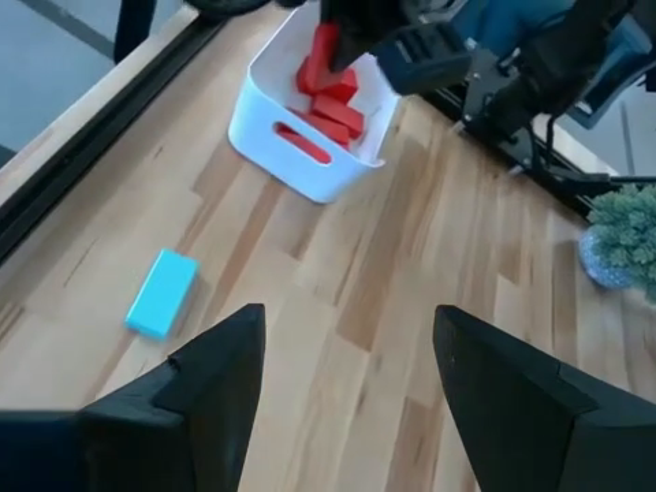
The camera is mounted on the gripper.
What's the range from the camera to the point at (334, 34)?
13.4 in
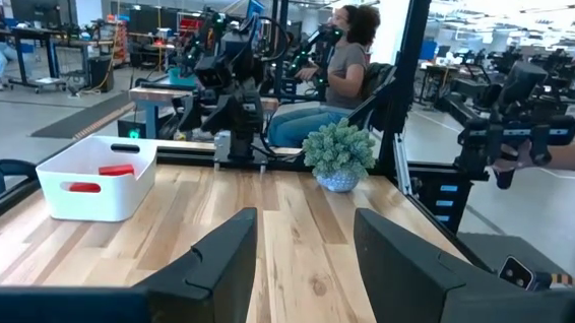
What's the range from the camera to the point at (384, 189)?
29.8 in
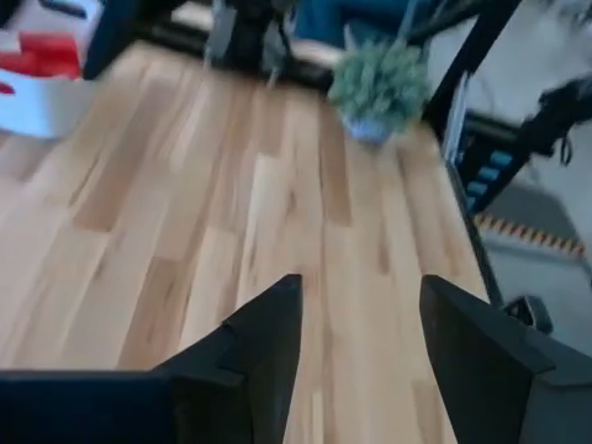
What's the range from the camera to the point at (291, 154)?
22.8 in
